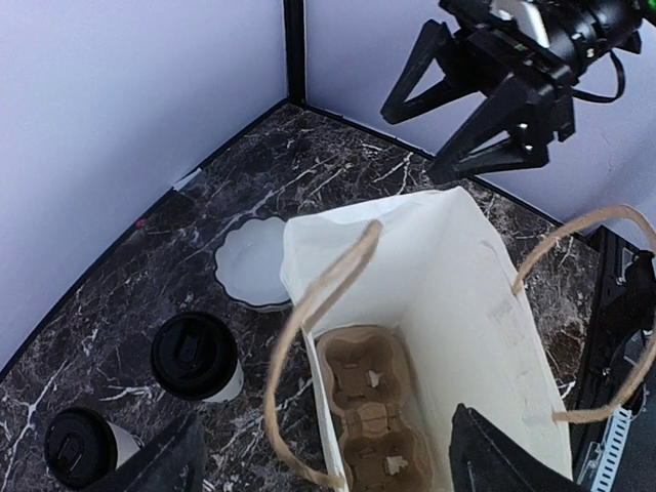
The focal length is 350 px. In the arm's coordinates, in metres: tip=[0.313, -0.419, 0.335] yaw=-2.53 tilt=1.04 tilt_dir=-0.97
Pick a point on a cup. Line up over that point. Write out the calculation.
Cup: pixel (195, 354)
Where the gripper would land: (322, 459)
Offset right in the picture ≈ -0.116 m
Offset up in the picture ≈ 0.087 m
Picture right, in the arm's axes = (cos(yaw), sin(yaw)) = (cos(-2.53), sin(-2.53)) = (-0.819, -0.574)
Picture up, in the arm's axes = (-sin(yaw), cos(yaw)) = (0.574, -0.819)
Move = offset right * picture right + offset up * picture up = -0.116 * (-0.819, -0.574) + 0.087 * (0.574, -0.819) = (0.145, -0.005) m
Target = tip + move = (0.313, -0.419) + (0.145, -0.005) = (0.458, -0.424) m
Distance to move = sqrt(0.145^2 + (-0.005)^2) = 0.145 m
Lined up already (within 0.02 m)? 0.145 >= 0.02, so no
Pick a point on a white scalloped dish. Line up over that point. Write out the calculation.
White scalloped dish: pixel (249, 258)
Where the gripper would land: (322, 459)
Offset right in the picture ≈ -0.100 m
Offset up in the picture ≈ 0.262 m
Picture right, in the arm's axes = (cos(yaw), sin(yaw)) = (cos(-2.53), sin(-2.53)) = (-0.819, -0.574)
Picture up, in the arm's axes = (-sin(yaw), cos(yaw)) = (0.574, -0.819)
Move = offset right * picture right + offset up * picture up = -0.100 * (-0.819, -0.574) + 0.262 * (0.574, -0.819) = (0.232, -0.157) m
Target = tip + move = (0.313, -0.419) + (0.232, -0.157) = (0.545, -0.576) m
Distance to move = sqrt(0.232^2 + (-0.157)^2) = 0.280 m
Lined up already (within 0.02 m)? 0.280 >= 0.02, so no
